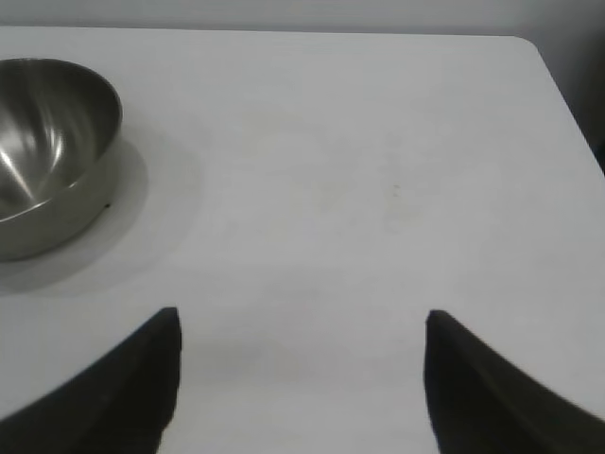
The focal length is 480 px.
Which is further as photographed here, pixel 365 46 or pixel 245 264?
pixel 365 46

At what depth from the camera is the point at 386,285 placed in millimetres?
388

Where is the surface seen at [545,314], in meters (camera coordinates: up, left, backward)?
(-0.074, -0.182, -0.371)

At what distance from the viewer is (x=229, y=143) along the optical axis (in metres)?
0.50

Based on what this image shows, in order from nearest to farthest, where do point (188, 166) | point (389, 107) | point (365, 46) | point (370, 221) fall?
point (370, 221) → point (188, 166) → point (389, 107) → point (365, 46)

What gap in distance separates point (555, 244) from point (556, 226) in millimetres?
21

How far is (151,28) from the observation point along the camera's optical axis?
65.0 cm

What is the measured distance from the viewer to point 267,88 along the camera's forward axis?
56.3 centimetres

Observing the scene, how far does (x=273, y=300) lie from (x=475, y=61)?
0.41 metres

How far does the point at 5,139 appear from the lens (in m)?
0.46

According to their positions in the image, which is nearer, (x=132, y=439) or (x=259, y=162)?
(x=132, y=439)

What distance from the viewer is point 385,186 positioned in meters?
0.46

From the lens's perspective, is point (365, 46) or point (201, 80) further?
point (365, 46)

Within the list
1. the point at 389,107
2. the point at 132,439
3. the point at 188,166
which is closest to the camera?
the point at 132,439

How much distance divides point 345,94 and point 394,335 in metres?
0.30

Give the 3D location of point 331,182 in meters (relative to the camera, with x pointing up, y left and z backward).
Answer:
(0.033, -0.025, -0.464)

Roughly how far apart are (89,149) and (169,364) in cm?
40.5

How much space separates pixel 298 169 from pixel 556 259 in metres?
0.24

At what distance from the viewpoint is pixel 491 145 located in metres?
0.50

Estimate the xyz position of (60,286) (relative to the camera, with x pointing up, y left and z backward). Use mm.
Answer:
(-55, 194, -387)

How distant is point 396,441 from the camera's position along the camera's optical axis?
1.022 feet

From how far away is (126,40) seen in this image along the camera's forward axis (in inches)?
24.87

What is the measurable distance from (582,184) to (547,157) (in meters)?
0.04
